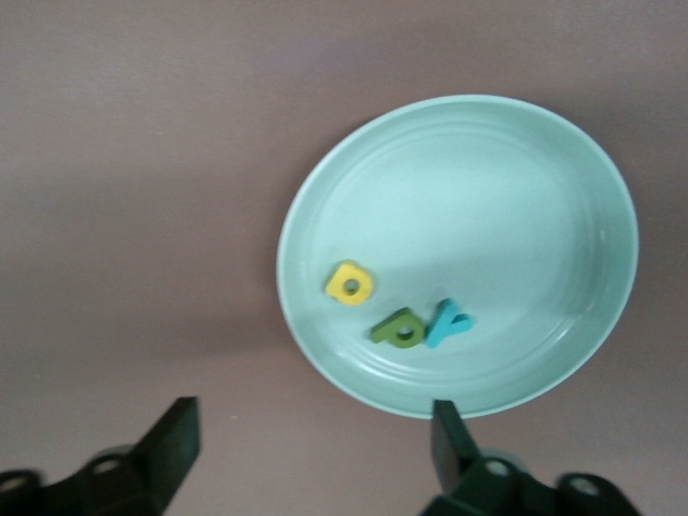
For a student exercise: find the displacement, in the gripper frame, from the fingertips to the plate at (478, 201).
0.087 m to the right, then 0.084 m up, then 0.082 m forward.
